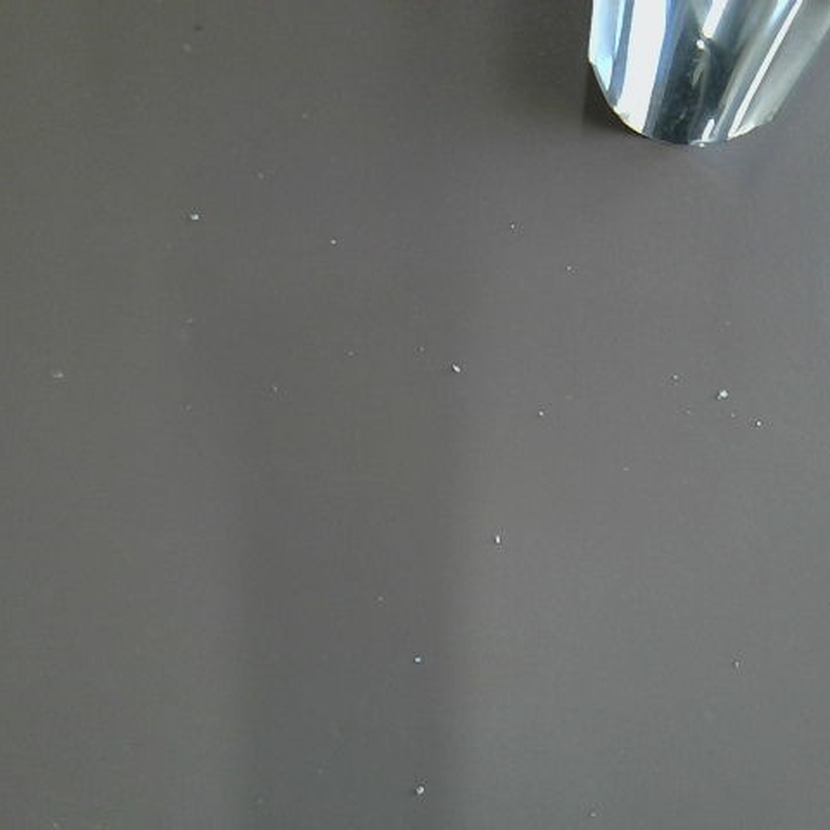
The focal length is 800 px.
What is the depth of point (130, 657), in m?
0.334
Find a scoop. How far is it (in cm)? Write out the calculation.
Pixel: (704, 59)
Edge pixels: (593, 72), (801, 72)
Span in the image = 801 - 593 = 208 px
True span ≈ 7.1 cm
Depth = focal length · true span / span in the image = 800 · 7.1 / 208 = 27.3 cm
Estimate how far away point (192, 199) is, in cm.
31.2
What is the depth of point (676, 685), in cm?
32.0
